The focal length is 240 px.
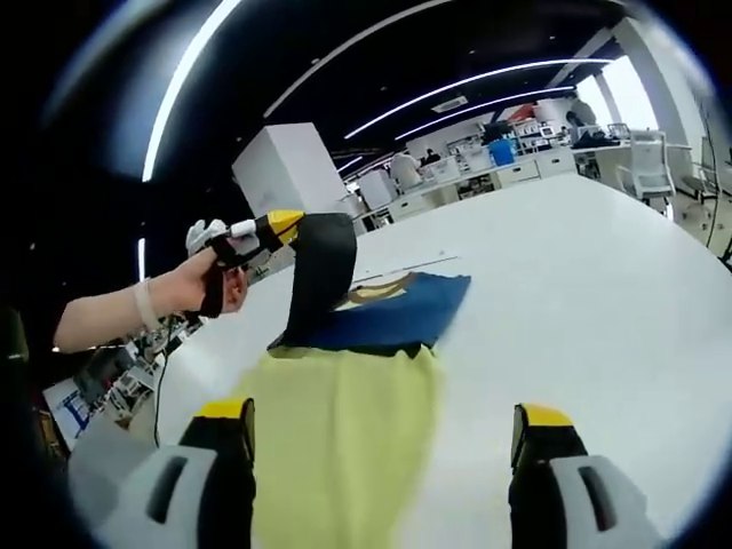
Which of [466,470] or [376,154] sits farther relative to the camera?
[376,154]

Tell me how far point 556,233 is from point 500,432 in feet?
1.148

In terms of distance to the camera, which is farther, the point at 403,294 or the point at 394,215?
the point at 394,215

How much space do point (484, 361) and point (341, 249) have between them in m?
0.214

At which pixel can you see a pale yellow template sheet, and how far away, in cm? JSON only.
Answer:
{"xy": [343, 446], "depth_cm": 17.1}

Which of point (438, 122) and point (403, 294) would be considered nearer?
point (403, 294)

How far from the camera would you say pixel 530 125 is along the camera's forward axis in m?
4.103

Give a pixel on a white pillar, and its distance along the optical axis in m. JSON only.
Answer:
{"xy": [293, 166], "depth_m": 2.674}

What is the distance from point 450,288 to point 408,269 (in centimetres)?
16.7

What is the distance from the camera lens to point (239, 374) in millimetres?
394

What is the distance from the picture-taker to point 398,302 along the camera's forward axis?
1.183ft

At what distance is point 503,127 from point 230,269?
630.5cm

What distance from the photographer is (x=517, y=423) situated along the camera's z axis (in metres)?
0.084

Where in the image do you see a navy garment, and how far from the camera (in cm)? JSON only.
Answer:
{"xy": [394, 310], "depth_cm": 34.1}

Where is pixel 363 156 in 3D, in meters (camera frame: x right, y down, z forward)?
(-0.441, -3.595, 5.717)

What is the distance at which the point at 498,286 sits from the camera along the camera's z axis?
11.17 inches

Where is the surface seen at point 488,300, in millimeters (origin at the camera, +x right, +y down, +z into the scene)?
(131, 11, 269)

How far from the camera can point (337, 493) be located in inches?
5.11

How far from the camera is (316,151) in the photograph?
3.018 m

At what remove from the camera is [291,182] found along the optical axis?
2.658m

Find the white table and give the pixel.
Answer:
[595,287]

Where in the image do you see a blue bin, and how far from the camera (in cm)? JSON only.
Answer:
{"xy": [501, 151], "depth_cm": 180.8}
